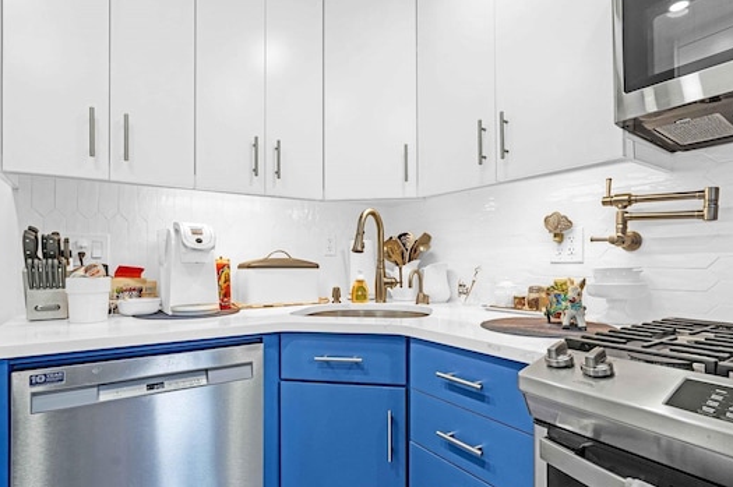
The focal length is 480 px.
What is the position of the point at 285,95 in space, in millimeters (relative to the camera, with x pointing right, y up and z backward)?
(-361, 665, -2147)

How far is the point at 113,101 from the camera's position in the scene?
5.68 ft

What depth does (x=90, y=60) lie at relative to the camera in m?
1.69

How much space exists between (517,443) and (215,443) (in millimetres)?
955

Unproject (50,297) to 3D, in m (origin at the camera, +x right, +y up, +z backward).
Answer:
(-1.10, -0.19, -1.70)

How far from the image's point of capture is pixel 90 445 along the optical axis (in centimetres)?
138

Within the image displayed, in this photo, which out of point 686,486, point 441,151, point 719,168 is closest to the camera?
point 686,486

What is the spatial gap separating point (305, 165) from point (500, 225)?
92 cm

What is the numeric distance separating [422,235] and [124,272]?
53.7 inches

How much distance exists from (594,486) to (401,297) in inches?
63.8

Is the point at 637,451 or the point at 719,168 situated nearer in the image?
the point at 637,451

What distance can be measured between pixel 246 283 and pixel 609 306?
1481mm

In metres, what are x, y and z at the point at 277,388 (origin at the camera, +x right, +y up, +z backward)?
(-0.31, -0.51, -1.69)

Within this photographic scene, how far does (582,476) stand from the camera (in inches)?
31.1

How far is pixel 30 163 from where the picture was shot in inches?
62.6

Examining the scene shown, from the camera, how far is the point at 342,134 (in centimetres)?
224

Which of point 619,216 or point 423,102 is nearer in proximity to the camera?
point 619,216

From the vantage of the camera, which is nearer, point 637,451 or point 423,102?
point 637,451

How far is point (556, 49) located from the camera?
4.86 ft

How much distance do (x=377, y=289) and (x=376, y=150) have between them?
67 centimetres

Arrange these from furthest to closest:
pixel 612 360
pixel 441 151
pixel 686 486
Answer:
1. pixel 441 151
2. pixel 612 360
3. pixel 686 486

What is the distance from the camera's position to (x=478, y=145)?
5.90 feet

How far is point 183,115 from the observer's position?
188 cm
